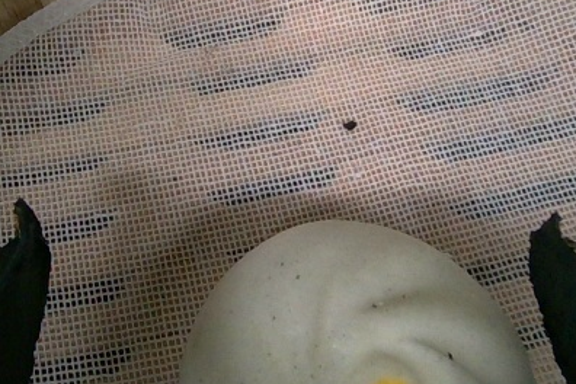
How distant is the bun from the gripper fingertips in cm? 2.5
